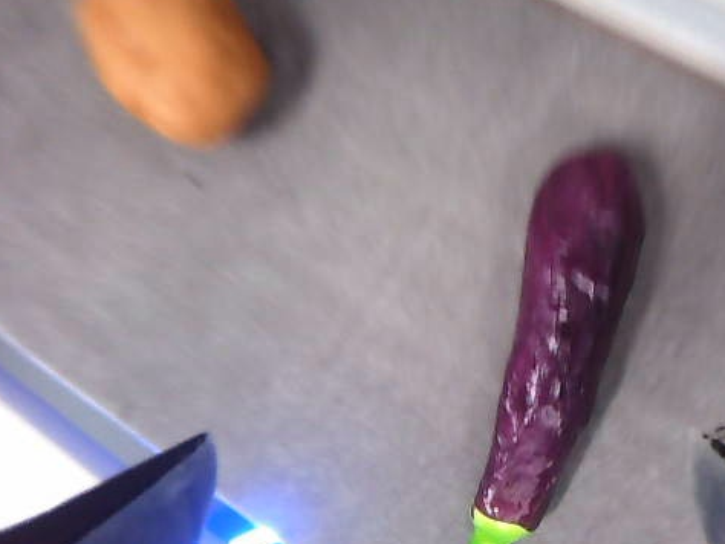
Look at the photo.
Q: In the frame, is the eggplant left or right of the gripper jaws?
A: right
Q: If you start at the eggplant and move toward the potato in the picture, do you go down or up?
A: up
Q: Would a 100 mm advance along the gripper axis move the fingertips beyond the level of the potato? Return a boolean.
A: False
